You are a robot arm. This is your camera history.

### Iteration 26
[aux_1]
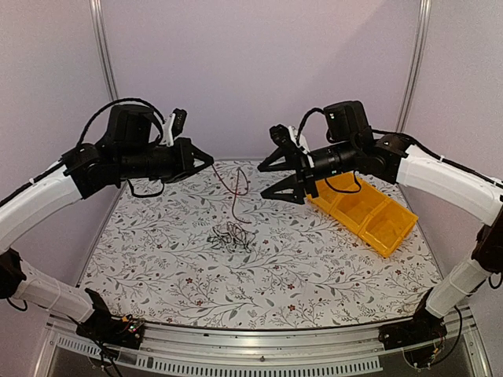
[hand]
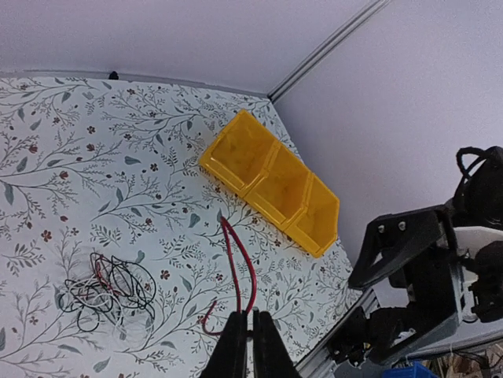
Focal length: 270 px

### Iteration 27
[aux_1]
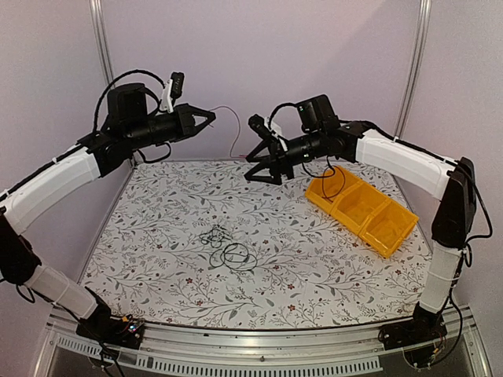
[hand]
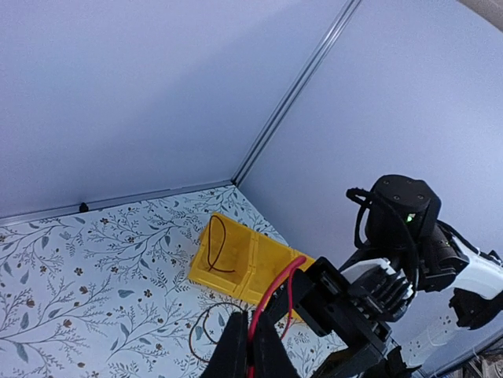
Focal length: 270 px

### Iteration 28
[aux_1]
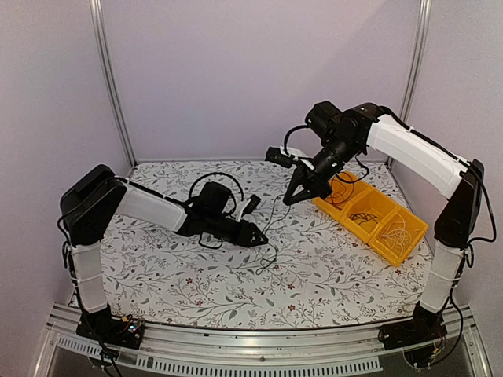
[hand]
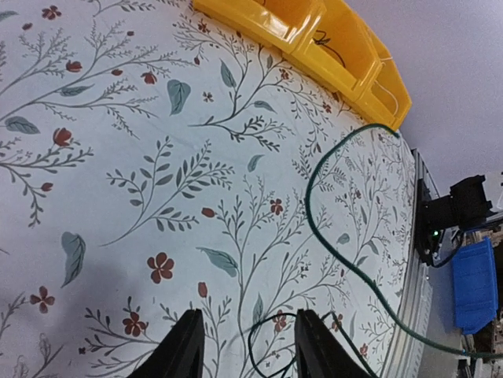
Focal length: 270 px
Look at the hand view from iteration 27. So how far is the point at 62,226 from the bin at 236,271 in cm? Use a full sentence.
Going straight from the point at 62,226 to the bin at 236,271 covers 40.6 cm.
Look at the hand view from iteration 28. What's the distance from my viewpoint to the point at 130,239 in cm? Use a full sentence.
The point at 130,239 is at a depth of 13.5 cm.
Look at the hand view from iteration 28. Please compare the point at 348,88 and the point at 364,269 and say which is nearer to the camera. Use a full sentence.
Looking at the point at 348,88 and the point at 364,269, what sits nearer the lens is the point at 364,269.
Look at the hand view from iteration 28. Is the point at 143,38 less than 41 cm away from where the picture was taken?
Yes
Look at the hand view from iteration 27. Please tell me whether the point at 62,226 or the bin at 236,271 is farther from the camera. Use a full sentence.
Seen from the camera, of the point at 62,226 and the bin at 236,271 the further one is the bin at 236,271.
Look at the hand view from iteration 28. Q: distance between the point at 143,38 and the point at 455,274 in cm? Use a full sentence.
The point at 455,274 lies at a distance from the point at 143,38 of about 77.7 cm.
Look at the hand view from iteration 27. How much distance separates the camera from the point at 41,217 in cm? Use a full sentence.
The point at 41,217 sits 44.7 cm from the camera.
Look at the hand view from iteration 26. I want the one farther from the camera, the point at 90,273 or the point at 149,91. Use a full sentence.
Of the point at 90,273 and the point at 149,91, the one with the larger depth is the point at 149,91.
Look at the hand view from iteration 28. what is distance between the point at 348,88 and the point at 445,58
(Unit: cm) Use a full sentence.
The point at 348,88 and the point at 445,58 sit about 34.8 cm from each other.
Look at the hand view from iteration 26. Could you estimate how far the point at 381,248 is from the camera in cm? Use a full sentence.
The camera sees the point at 381,248 at a depth of 19.7 cm.
